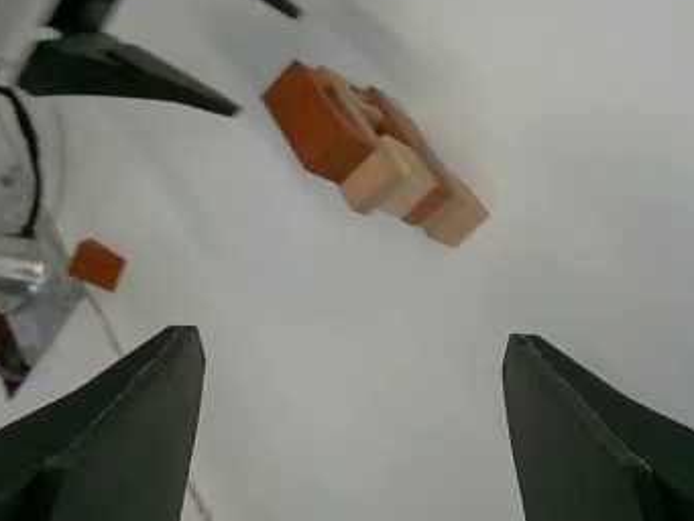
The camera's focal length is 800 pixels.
the surface at column 391, row 96 depth estimate: 53.1 cm
sensor-to-surface at column 216, row 460 distance: 56.2 cm
the surface at column 444, row 391 farther than the surface at column 603, row 397 by: 35.7 cm
sensor-to-surface at column 13, row 283 distance: 71.4 cm
the surface at column 601, row 104 range from camera: 44.0 cm
the surface at column 275, row 237 depth from viewpoint: 56.9 cm
d(the surface at column 275, row 237, the surface at column 13, row 283): 28.7 cm
